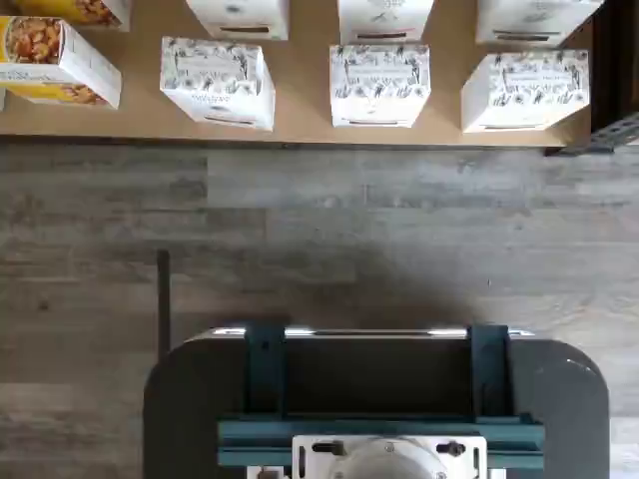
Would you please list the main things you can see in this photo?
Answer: I can see white patterned boxes, yellow and white boxes, a tan shelf, a grey wood-look floor, and a dark device with teal and silver parts.
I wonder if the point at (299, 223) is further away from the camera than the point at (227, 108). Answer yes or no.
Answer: yes
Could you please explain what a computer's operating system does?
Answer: An operating system manages a computer's hardware and lets other programs run on it.
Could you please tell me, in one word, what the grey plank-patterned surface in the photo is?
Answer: Floor
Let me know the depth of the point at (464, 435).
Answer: 55.1 cm
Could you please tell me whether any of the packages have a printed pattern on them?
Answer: Yes, some of the packages have a printed pattern on them.
